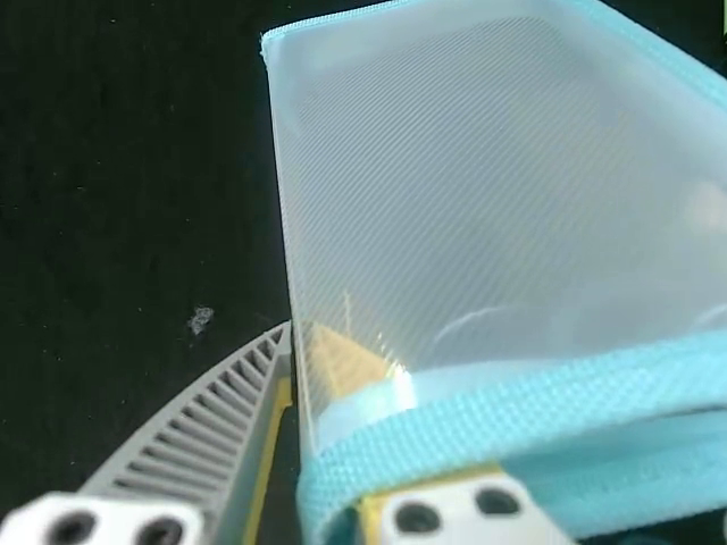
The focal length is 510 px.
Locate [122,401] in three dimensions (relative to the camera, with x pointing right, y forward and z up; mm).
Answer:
(-115, 246, -61)

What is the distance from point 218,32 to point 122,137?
0.074 metres

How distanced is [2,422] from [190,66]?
0.198 meters

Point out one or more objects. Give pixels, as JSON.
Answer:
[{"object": "pouch", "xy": [477, 204]}]

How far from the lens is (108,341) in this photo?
0.249 m

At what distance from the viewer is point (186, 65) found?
0.872ft

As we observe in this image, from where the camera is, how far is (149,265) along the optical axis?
0.828ft

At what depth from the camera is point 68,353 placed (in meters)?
0.248

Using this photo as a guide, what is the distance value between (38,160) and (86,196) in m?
0.032

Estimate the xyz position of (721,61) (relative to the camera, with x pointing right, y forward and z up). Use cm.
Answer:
(18.5, 26.4, 11.0)

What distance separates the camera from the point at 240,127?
10.31 inches

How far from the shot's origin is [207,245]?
0.254 meters

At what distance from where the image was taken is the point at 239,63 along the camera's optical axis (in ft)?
0.875

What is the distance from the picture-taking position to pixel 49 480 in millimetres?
243

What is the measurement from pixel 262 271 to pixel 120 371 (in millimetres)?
82
